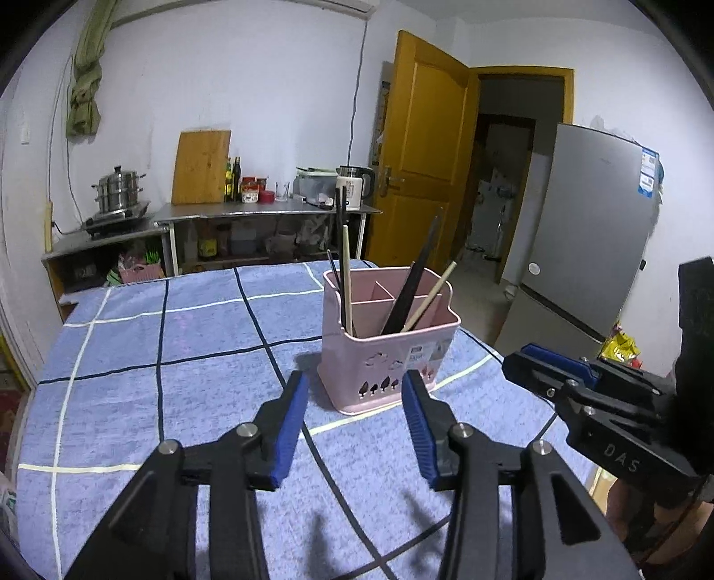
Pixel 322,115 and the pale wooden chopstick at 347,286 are 1.7 meters apart.
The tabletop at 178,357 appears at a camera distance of 0.3 meters.
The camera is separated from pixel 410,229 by 1.8 meters.
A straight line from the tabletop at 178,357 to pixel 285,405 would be 0.3 meters long.
